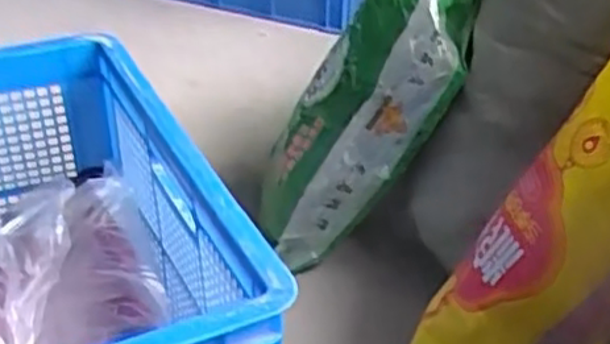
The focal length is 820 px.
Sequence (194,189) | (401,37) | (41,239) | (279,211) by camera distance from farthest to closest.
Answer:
(279,211)
(401,37)
(41,239)
(194,189)

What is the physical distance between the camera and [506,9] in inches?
50.16

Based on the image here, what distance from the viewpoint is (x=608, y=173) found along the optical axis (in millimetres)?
894

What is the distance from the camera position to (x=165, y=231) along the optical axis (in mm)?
937

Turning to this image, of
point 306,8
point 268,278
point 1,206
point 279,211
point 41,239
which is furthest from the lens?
point 306,8

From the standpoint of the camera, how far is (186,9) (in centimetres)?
186.4

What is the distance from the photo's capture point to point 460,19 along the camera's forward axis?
1.227 m

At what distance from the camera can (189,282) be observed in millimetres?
886

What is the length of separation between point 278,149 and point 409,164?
240 mm

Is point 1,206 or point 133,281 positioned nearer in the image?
point 133,281

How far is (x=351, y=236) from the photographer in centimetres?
140.3

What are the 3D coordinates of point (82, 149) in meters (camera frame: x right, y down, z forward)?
(-0.270, -0.026, 1.044)

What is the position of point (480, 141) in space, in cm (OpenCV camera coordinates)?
(26.4, -4.6, 121.9)

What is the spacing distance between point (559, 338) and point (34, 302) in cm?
59.6

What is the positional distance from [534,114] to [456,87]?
134 millimetres

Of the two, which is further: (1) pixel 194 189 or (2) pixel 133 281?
(2) pixel 133 281

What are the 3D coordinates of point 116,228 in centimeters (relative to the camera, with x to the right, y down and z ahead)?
(-21.5, 6.6, 97.1)

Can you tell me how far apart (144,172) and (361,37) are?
1.385 ft

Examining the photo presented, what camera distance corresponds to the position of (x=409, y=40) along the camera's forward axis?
1.181m

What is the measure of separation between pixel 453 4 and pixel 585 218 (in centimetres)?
43.5

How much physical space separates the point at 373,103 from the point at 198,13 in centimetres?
77.3

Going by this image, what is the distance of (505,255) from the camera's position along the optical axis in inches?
38.08

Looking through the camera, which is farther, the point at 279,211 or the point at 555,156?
the point at 279,211
